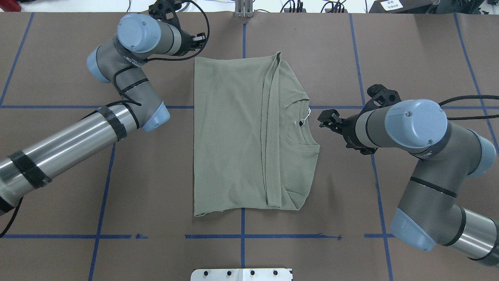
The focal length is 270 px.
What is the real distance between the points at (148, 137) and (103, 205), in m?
0.233
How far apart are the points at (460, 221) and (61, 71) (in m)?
1.170
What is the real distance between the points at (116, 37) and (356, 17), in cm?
86.0
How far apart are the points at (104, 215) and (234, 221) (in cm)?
37.0
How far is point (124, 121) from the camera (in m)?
0.598
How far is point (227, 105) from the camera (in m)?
0.890
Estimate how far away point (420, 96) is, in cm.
92.4
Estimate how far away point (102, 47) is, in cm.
60.3
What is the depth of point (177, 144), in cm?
85.3
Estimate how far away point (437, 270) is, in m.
0.735
